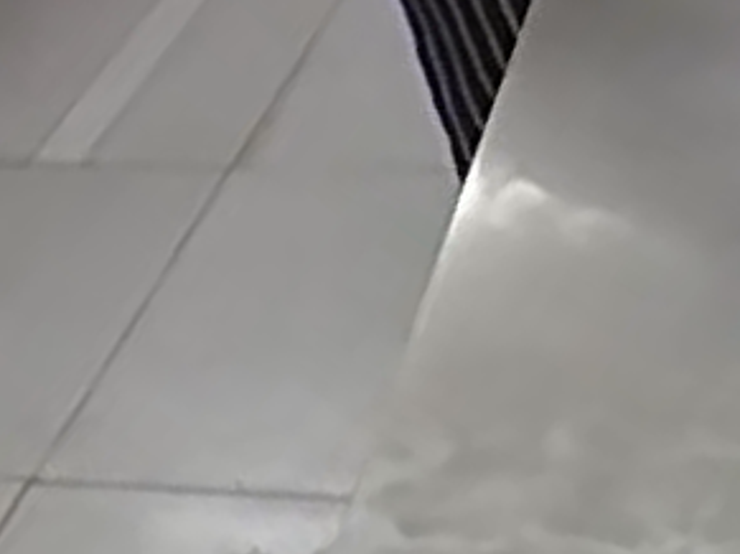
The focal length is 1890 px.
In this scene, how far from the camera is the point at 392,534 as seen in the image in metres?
0.570

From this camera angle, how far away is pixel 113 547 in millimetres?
1938

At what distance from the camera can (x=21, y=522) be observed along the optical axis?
6.459ft

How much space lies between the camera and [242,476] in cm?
196.1

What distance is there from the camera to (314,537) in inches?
72.73

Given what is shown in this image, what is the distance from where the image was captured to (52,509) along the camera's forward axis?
1968 millimetres

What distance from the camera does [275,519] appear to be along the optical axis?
1.886 meters
